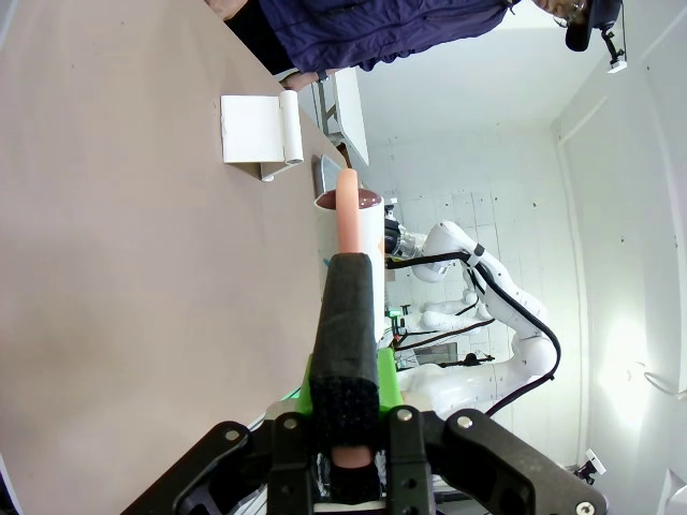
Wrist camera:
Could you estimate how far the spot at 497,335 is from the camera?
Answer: ~3307 millimetres.
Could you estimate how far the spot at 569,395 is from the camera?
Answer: ~3532 millimetres.
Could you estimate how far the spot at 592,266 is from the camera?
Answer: ~3080 millimetres.
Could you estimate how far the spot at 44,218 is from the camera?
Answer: ~215 millimetres.
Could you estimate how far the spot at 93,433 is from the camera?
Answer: ~235 millimetres.
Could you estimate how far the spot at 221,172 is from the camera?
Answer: ~484 millimetres.
